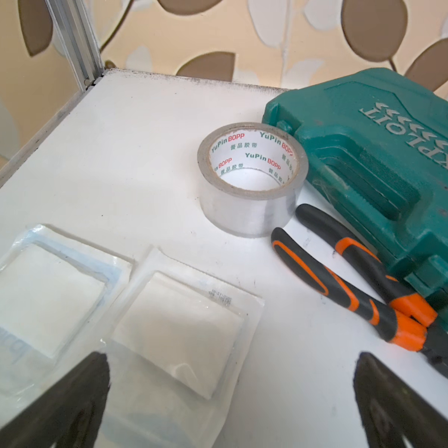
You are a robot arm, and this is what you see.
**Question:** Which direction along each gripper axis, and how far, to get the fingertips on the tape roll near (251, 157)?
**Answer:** right 2.0 cm / up 2.7 cm / forward 19.8 cm

